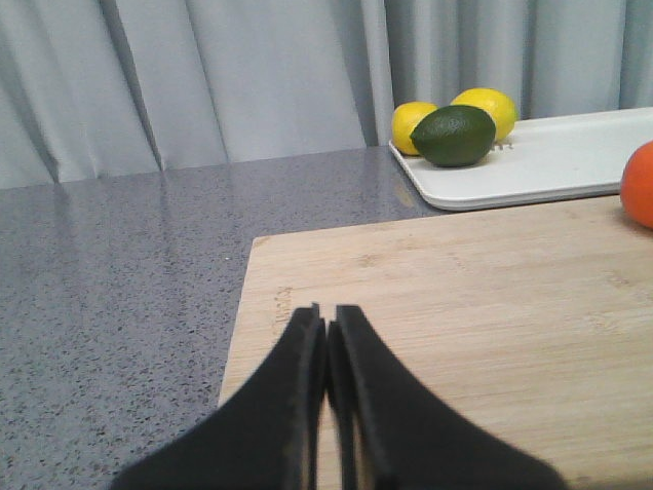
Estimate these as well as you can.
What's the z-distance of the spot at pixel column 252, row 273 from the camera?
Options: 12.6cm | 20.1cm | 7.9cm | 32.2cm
32.2cm
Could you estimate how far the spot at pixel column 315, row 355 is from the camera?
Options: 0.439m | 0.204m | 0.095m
0.095m
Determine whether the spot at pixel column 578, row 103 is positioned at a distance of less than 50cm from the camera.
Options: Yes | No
No
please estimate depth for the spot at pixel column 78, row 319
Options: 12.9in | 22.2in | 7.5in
12.9in
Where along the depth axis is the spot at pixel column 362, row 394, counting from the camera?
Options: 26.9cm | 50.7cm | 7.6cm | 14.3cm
7.6cm
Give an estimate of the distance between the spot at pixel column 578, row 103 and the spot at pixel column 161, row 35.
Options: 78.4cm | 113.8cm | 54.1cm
54.1cm
